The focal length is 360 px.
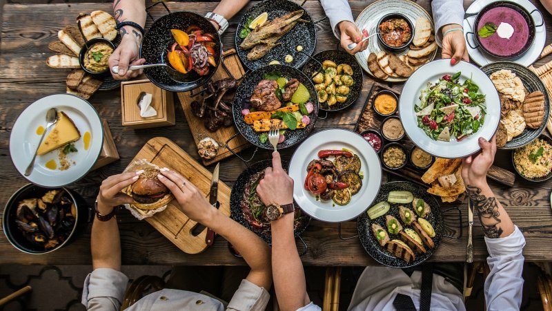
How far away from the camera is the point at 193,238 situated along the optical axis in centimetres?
240

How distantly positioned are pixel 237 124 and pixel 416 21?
149 centimetres

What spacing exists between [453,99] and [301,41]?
1.09 m

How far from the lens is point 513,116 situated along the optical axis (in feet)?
7.63

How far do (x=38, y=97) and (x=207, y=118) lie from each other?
129 cm

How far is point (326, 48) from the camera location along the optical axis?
262 cm

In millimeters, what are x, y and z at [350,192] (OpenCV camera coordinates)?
(480, 239, 2305)

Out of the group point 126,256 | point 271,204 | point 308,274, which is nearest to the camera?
point 271,204

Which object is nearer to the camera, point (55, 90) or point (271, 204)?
point (271, 204)

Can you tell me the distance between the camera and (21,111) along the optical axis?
7.86 feet

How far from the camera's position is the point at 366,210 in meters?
2.34

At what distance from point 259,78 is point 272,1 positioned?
2.05ft

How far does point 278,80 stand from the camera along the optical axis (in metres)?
2.45

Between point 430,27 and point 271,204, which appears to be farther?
point 430,27

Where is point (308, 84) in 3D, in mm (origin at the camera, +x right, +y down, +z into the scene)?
(219, -472, 2377)

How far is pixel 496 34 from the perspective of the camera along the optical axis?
2.48 m

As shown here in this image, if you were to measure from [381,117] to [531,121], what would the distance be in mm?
940

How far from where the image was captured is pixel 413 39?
8.30ft

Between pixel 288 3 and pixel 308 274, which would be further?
pixel 308 274

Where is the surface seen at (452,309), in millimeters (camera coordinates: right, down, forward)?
(1339, 1166, 2707)

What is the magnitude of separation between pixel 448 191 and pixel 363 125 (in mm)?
697

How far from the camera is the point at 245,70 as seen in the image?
2607 mm

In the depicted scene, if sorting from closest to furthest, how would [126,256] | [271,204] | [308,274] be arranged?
1. [271,204]
2. [126,256]
3. [308,274]
